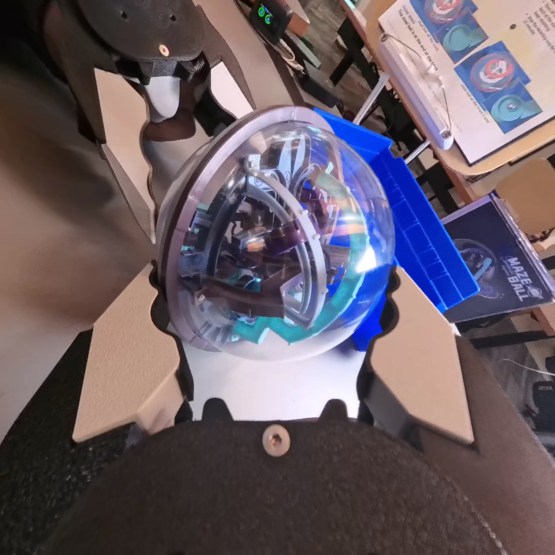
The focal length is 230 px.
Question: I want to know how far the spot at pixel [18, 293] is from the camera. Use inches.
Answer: 6 inches

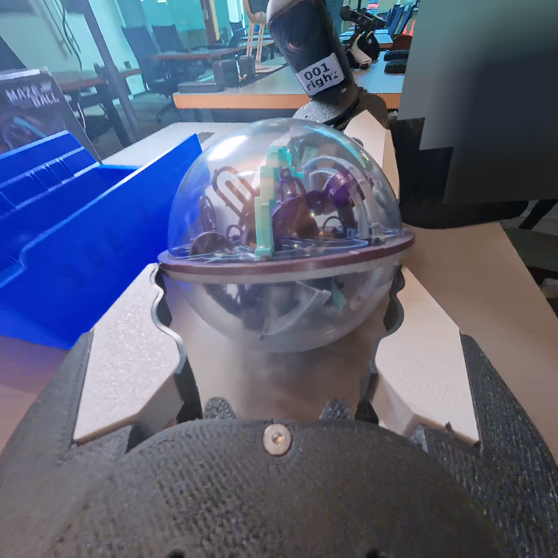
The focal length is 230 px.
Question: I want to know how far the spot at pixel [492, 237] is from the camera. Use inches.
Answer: 11 inches

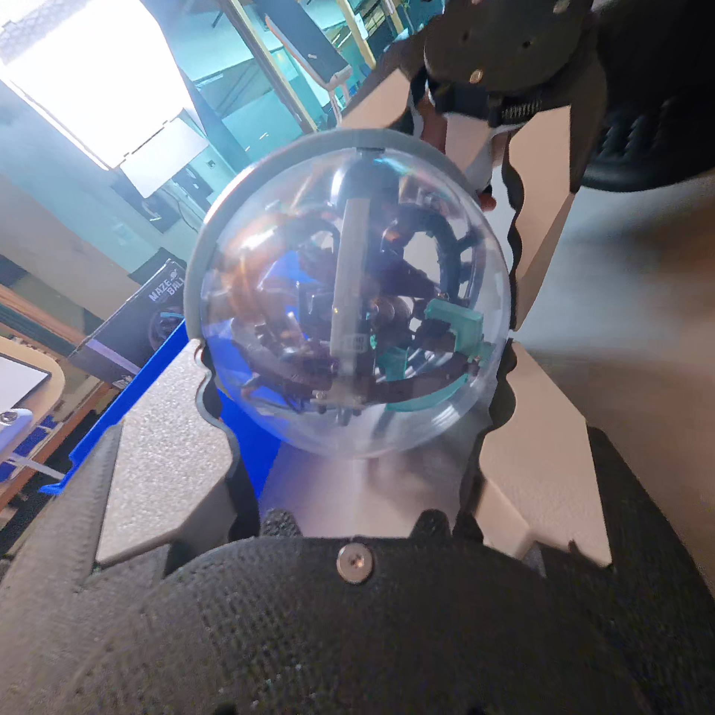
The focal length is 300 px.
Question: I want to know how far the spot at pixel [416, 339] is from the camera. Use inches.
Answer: 4 inches

